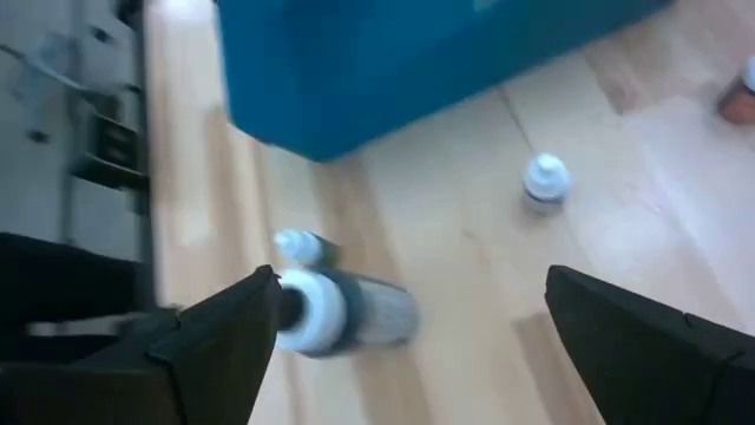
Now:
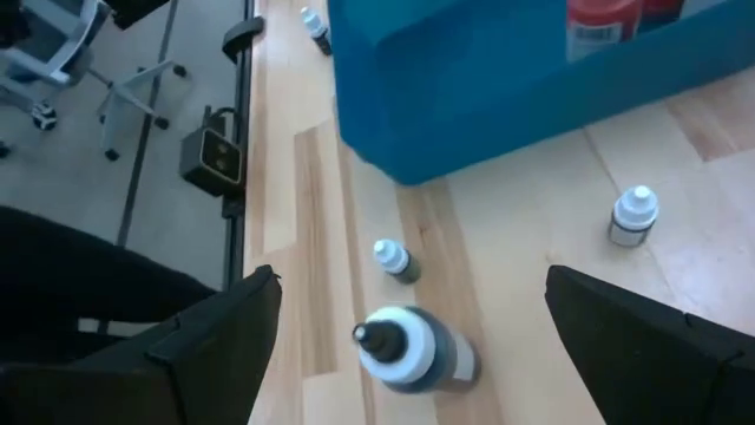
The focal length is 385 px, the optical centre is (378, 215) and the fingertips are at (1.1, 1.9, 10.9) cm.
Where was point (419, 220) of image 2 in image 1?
[336, 201]
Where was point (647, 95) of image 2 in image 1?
[561, 45]
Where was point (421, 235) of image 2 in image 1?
[339, 218]
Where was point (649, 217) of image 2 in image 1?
[558, 188]
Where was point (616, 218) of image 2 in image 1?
[528, 190]
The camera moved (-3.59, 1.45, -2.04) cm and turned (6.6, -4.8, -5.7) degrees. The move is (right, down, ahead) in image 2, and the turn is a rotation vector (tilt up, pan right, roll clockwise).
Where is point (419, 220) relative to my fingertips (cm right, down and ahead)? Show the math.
Match in image 1: (336, 201)
Lens distortion: small
With the camera's turn undone = (336, 201) rotated by (-6.6, 4.8, 5.7) degrees = (368, 243)
Parallax in x = 368 - 419 = -51 px
Pixels from centre = 368 - 378 = -10 px
Depth = (focal length · move right - pixels from centre · move ahead) / parallax = (385 · (-3.59) - (-10) · (-2.04)) / (-51) = (-1382.15 - 20.4) / (-51) = -1402.55 / (-51) = 27.5 cm
Right of the camera = (x - centre x) · depth / focal length = (419 - 378) · 27.5 / 385 = 2.9 cm
Down from the camera = (y - centre y) · depth / focal length = (220 - 215) · 27.5 / 385 = 0.4 cm
From the fingertips = (right, down, depth) - fingertips = (2.9, 0.4, 27.5) - (1.1, 1.9, 10.9) = (1.8, -1.5, 16.6) cm
Between the fingers? no
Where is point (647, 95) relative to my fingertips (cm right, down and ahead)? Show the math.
Match in image 1: (561, 45)
Lens distortion: small
With the camera's turn undone = (561, 45) rotated by (-6.6, 4.8, 5.7) degrees = (608, 110)
Parallax in x = 608 - 647 = -39 px
Pixels from centre = 608 - 378 = 230 px
Depth = (focal length · move right - pixels from centre · move ahead) / parallax = (385 · (-3.59) - 230 · (-2.04)) / (-39) = (-1382.15 - (-469.2)) / (-39) = -912.95 / (-39) = 23.4 cm
Right of the camera ≈ 16.5 cm
Down from the camera ≈ -7.4 cm
From the fingertips = (right, down, depth) - fingertips = (16.5, -7.4, 23.4) - (1.1, 1.9, 10.9) = (15.4, -9.3, 12.5) cm
Between the fingers? no
